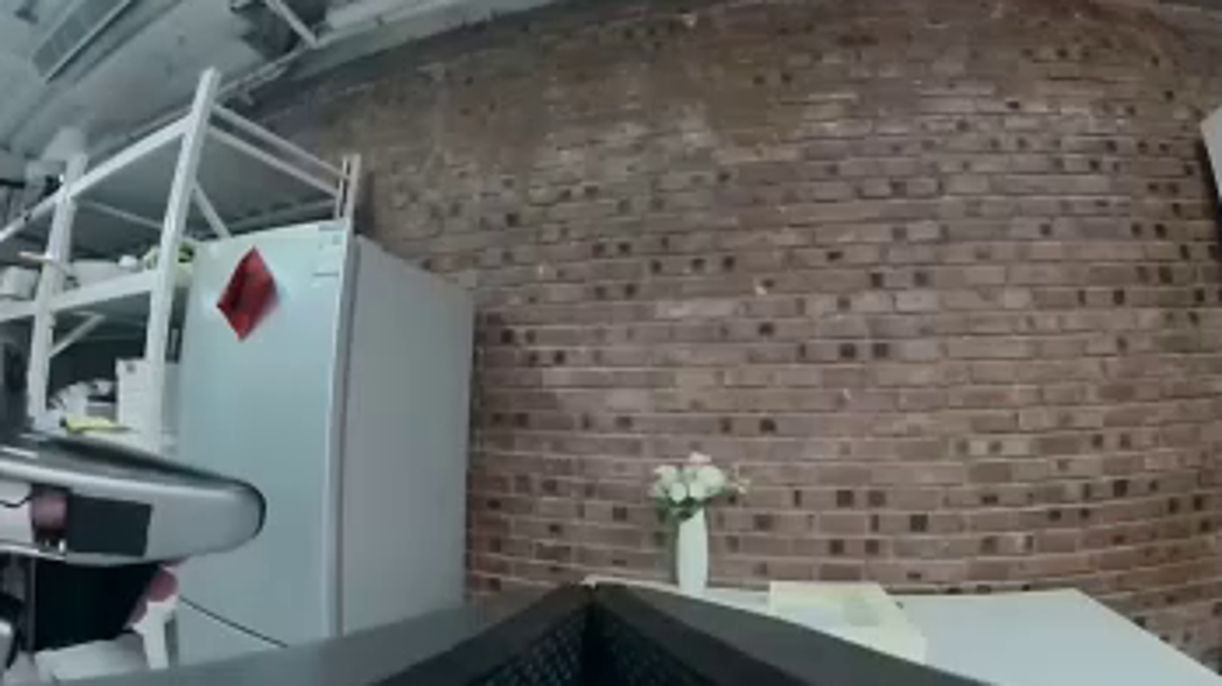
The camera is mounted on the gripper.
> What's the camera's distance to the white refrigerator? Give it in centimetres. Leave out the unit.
97.3
